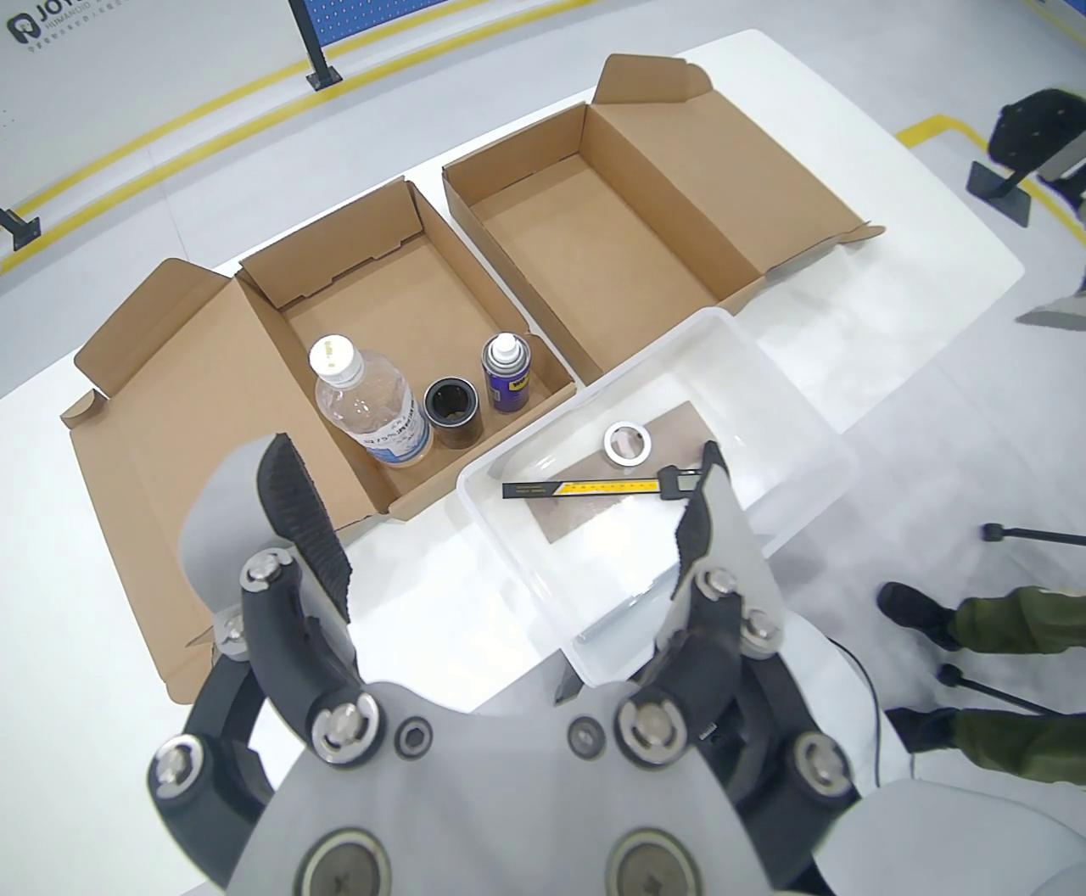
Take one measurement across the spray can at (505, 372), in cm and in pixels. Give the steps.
True size ~ 4.0 cm
Edge pixels: (484, 372), (530, 372)
Size in the image = 530 - 484 = 46 px
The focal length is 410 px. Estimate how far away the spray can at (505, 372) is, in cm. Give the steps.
Distance from the camera = focal length * true size / size in the image = 410 * 4.0 / 46 = 35.7 cm
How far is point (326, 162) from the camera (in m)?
1.620
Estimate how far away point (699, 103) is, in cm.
57.3
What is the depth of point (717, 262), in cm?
45.5
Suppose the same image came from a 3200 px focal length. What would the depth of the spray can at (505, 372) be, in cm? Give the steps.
Distance from the camera = focal length * true size / size in the image = 3200 * 4.0 / 46 = 278.3 cm
